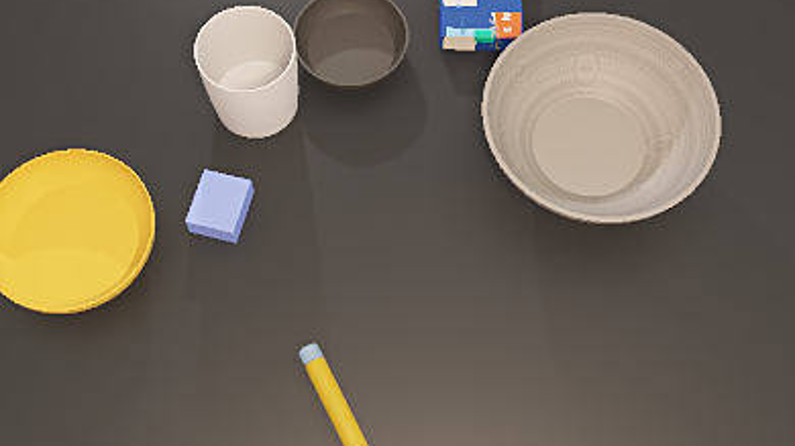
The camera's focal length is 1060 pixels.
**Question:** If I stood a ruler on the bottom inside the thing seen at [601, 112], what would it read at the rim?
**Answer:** 0.051 metres

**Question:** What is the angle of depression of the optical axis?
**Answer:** 67°

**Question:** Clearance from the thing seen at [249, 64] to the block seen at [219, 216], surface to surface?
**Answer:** 0.040 metres

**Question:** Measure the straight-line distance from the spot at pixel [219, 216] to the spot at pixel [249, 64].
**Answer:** 0.134 metres

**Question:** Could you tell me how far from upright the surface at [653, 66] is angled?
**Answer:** 36°

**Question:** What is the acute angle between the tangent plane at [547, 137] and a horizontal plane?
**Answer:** 0°

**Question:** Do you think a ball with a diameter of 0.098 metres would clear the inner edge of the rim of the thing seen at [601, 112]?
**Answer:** Yes

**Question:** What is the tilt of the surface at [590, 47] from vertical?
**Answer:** 37°

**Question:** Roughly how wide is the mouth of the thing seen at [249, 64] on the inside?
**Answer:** 0.069 metres

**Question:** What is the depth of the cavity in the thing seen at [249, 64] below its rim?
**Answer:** 0.067 metres

